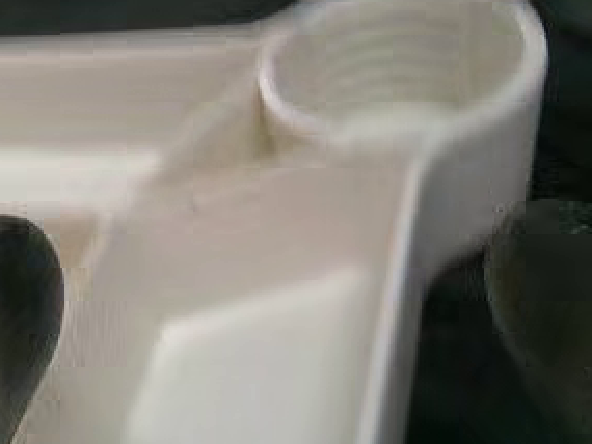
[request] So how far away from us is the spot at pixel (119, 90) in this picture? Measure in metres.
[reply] The depth is 0.197 metres.
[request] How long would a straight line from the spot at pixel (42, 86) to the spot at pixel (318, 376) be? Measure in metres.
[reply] About 0.105 metres, straight-line.
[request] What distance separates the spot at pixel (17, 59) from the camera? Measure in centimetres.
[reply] 19.9 centimetres.
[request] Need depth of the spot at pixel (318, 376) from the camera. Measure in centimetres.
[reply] 14.5 centimetres, roughly.
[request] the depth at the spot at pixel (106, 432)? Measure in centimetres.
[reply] It's 14.3 centimetres away.
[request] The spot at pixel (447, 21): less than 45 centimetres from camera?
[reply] yes
